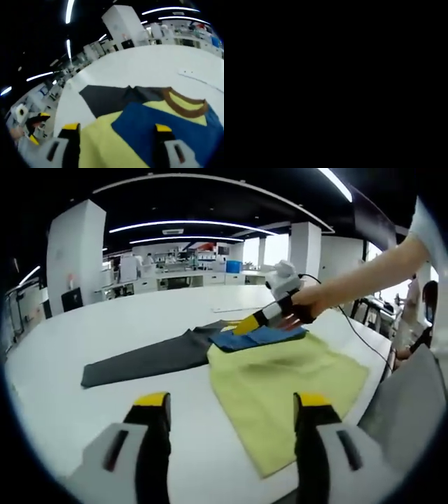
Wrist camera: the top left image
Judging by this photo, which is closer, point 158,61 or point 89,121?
point 89,121

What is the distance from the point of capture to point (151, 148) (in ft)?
0.288

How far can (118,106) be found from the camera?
20.8 cm

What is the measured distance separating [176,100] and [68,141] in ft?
0.709

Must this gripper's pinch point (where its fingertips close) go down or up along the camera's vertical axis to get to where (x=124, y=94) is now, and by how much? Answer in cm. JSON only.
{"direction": "up", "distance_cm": 4.4}

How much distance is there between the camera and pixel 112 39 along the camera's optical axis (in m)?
2.626

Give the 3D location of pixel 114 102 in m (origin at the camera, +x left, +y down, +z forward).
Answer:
(0.001, 0.038, 0.229)

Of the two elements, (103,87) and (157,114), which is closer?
(157,114)

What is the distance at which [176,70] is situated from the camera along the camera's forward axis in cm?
21.4

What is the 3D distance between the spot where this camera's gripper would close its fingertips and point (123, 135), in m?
0.040

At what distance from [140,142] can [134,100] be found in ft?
0.374

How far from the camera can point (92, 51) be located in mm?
5096

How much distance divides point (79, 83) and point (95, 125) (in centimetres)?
54.8

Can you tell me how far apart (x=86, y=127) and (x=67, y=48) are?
5.604 meters

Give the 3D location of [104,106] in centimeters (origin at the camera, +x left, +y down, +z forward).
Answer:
(3.7, 5.2, 23.7)

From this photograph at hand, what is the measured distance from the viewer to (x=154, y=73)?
264mm

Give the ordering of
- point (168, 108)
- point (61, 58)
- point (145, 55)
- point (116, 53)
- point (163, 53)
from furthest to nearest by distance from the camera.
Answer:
point (61, 58), point (116, 53), point (145, 55), point (163, 53), point (168, 108)

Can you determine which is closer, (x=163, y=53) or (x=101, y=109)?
(x=101, y=109)

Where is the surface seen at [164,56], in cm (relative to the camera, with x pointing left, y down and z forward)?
(-30.3, -21.2, 34.9)

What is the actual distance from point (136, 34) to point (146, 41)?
1.452 ft

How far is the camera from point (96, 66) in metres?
0.926

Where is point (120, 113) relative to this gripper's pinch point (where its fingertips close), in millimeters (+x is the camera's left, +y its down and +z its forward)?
(-2, 5, 57)

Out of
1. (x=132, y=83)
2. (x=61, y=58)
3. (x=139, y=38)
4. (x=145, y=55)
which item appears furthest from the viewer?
(x=61, y=58)

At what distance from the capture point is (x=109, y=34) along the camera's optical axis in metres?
2.528

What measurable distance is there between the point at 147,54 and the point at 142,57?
8.1cm

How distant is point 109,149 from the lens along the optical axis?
0.388ft

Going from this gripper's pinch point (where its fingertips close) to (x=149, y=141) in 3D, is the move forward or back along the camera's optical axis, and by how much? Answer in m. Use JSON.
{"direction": "back", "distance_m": 0.026}
